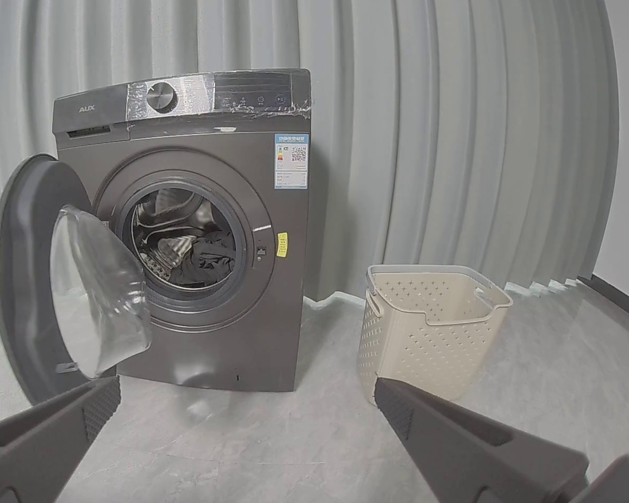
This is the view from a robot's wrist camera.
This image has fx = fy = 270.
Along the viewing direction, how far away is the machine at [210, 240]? ~74.1 centimetres.
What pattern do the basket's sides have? The sides are perforated with many small holes.
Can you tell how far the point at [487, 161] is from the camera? ~119.1 centimetres.
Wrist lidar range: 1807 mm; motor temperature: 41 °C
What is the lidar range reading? The wrist lidar range reads 1807 mm.
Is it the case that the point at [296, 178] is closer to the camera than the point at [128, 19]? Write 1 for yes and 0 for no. 1
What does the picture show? A dark grey front-loading washing machine with its door open stands beside a cream laundry basket in front of pale curtains, with gripper fingers at the bottom edge.
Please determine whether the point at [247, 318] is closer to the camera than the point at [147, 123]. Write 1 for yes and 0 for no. 0
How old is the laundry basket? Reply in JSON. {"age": null, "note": "can't tell from the photo"}
